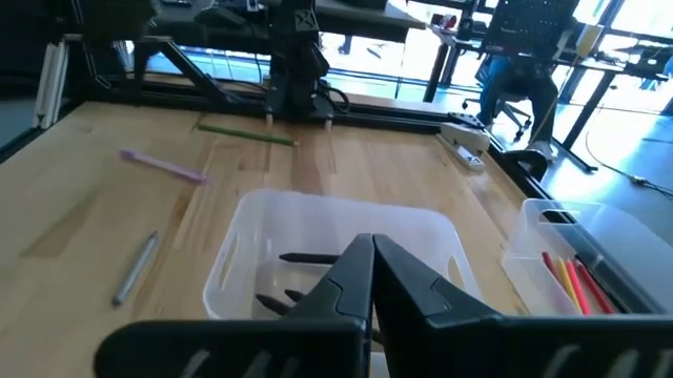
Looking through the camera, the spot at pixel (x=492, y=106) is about 308.7 centimeters away.
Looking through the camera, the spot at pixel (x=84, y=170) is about 42.0 centimeters away.
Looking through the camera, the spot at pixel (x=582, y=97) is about 351.0 centimeters away.
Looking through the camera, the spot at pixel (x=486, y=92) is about 306.8 centimeters away.
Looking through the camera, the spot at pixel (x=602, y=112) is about 397.0 centimeters away.
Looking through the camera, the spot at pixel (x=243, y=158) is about 50.3 centimeters away.
